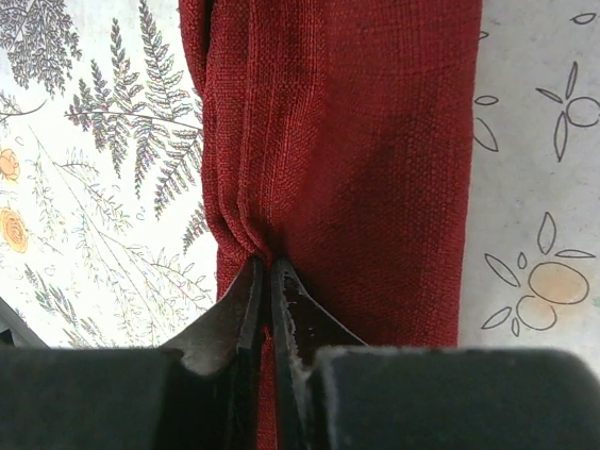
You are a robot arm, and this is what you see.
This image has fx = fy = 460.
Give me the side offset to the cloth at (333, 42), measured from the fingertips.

It's 0.7 in right.

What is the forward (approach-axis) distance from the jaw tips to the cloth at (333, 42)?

Close to 1.0 in.

